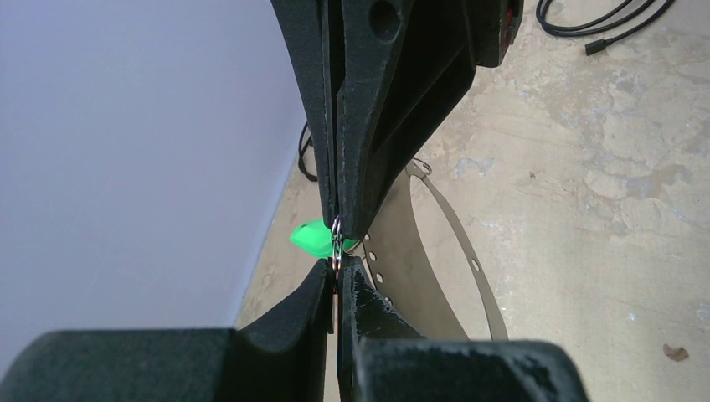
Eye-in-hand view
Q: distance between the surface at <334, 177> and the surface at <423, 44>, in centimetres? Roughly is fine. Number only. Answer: 5
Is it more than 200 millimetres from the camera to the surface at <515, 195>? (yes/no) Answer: Yes.
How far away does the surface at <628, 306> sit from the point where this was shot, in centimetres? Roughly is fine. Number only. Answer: 30
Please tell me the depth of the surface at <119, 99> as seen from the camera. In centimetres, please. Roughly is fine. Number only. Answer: 60
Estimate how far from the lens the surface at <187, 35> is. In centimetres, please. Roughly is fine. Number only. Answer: 69
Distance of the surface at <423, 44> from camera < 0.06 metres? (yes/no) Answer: No.
